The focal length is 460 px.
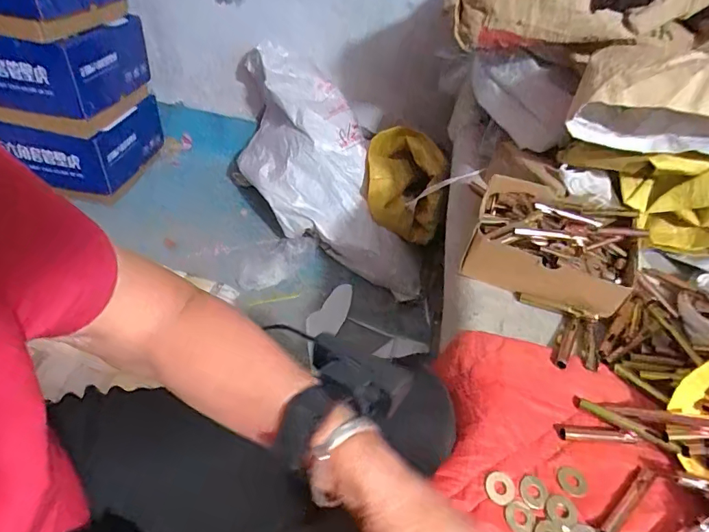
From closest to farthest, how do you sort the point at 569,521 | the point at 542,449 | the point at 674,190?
the point at 569,521
the point at 542,449
the point at 674,190

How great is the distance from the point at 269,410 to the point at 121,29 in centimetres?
116.1

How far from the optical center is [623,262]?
1.830 ft

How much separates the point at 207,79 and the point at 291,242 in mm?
560

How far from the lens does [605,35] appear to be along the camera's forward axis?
70.7cm

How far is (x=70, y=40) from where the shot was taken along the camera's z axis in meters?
0.96

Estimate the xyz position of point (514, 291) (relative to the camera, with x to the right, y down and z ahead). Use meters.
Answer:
(0.200, 0.032, 0.575)

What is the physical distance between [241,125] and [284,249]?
0.43 m

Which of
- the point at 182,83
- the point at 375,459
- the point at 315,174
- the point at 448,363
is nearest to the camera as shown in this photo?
the point at 375,459

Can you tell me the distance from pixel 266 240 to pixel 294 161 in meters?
0.23

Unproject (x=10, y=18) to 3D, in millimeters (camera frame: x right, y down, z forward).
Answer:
(-658, -474, 882)

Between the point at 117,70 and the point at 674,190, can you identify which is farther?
the point at 117,70

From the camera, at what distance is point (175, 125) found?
1.40m

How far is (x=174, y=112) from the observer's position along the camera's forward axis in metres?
1.39

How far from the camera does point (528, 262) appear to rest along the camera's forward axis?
536mm

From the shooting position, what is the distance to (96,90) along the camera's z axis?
105.5cm

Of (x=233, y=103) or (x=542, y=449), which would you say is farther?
(x=233, y=103)

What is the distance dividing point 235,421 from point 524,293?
390 mm

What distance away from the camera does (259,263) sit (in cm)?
119.5

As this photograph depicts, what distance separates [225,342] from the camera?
0.32 meters

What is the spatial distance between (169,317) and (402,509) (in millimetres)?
193

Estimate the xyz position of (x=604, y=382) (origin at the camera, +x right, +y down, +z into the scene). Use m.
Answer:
(0.257, 0.120, 0.475)

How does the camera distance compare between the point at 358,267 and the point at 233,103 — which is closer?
the point at 358,267
